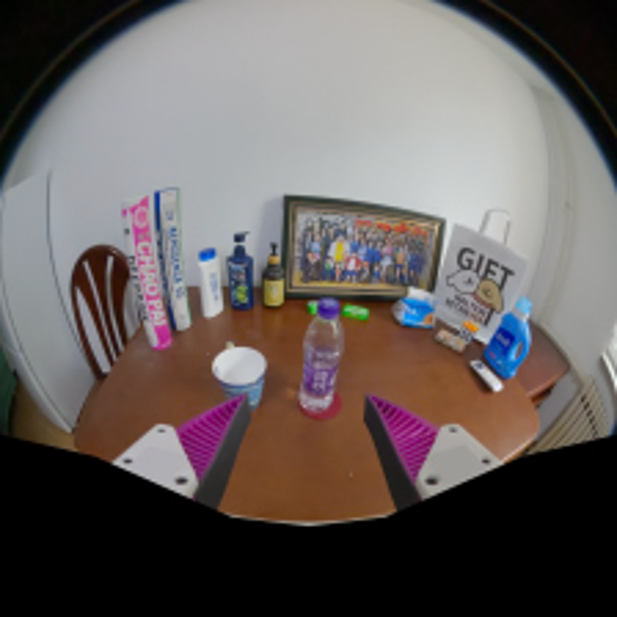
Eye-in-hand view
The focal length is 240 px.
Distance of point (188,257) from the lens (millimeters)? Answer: Roughly 795 millimeters
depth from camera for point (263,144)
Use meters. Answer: Roughly 0.637 meters
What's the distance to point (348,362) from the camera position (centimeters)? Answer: Roughly 58.2 centimeters
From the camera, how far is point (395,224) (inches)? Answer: Roughly 30.8 inches
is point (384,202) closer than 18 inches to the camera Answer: No
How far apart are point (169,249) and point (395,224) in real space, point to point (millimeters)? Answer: Roughly 718 millimeters
